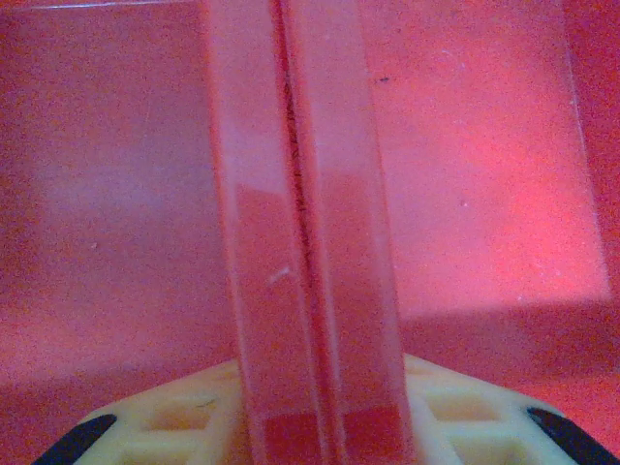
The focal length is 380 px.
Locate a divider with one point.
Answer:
[311, 241]

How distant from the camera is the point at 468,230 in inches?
4.98

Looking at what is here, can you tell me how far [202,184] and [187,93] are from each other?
0.099 ft

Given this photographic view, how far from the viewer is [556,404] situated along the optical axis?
0.125 metres

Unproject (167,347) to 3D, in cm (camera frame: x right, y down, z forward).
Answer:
(-4.5, 3.5, 11.5)

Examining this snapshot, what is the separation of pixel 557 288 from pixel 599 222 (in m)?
0.027

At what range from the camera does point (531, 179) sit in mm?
128

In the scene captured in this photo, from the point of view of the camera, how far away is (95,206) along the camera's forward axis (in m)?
0.116

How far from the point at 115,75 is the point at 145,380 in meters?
0.096

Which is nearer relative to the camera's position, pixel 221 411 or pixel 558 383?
pixel 221 411

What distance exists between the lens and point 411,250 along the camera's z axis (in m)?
0.124

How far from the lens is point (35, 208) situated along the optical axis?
0.115m

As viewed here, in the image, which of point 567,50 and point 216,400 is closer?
point 216,400

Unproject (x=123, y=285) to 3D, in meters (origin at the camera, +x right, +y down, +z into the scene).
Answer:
(-0.058, 0.016, 0.115)

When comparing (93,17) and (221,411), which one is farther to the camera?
(93,17)

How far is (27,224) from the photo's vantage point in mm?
114

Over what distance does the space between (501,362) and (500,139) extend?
0.075 meters

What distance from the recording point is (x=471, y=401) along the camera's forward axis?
0.229 ft
